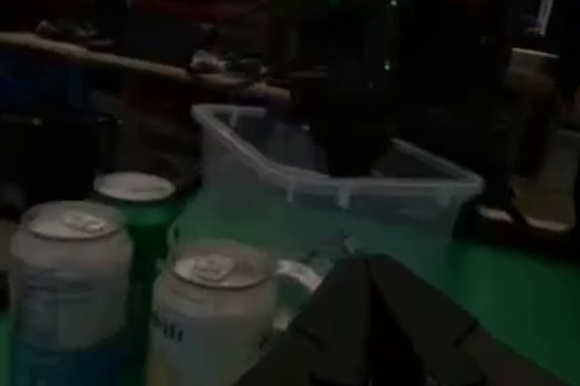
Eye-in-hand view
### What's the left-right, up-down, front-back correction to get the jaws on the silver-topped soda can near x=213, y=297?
Go 5.5 centimeters to the left, 8.4 centimeters down and 13.2 centimeters forward.

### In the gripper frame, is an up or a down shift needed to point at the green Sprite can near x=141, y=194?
To aim directly at the green Sprite can near x=141, y=194, the end effector must shift, in its own frame, down.

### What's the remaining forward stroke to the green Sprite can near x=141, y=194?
Around 24.6 centimeters to go.

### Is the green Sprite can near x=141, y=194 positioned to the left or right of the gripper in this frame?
For the green Sprite can near x=141, y=194, it's left.

